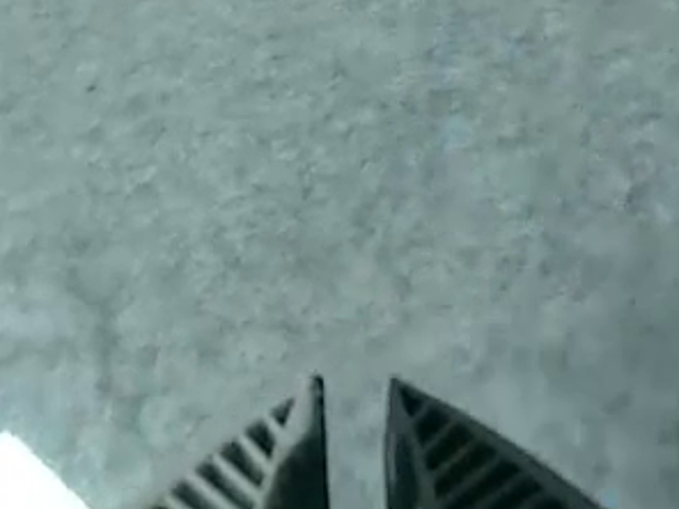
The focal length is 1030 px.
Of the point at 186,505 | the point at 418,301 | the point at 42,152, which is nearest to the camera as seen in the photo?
the point at 186,505

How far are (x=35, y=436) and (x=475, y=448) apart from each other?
0.22 metres

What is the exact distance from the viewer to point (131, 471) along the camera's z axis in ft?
0.95

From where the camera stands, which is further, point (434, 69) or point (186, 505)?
point (434, 69)

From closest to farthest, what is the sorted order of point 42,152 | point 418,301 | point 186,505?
point 186,505, point 418,301, point 42,152

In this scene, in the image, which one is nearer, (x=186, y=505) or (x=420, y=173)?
(x=186, y=505)

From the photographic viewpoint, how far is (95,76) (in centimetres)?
34.5

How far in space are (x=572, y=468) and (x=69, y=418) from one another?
14.3cm

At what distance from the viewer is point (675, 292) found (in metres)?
0.26

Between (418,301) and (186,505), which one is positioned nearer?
(186,505)

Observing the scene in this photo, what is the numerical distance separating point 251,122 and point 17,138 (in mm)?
82

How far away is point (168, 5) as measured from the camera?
1.133 ft

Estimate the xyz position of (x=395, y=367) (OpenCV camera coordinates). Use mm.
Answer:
(15, 30, 273)

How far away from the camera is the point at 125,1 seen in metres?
0.35

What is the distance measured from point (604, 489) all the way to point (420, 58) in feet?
0.45

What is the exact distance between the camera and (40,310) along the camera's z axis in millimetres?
319

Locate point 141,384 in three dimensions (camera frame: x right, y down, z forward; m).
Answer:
(-0.055, 0.036, 0.298)

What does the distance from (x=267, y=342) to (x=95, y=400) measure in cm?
5.3

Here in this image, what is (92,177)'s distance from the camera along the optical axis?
330mm

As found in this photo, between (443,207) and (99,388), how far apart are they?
0.362 feet

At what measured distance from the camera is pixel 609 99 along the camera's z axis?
0.921ft

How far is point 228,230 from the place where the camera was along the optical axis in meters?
0.31

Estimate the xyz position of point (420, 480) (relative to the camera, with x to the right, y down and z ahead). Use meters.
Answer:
(0.008, 0.023, 0.106)
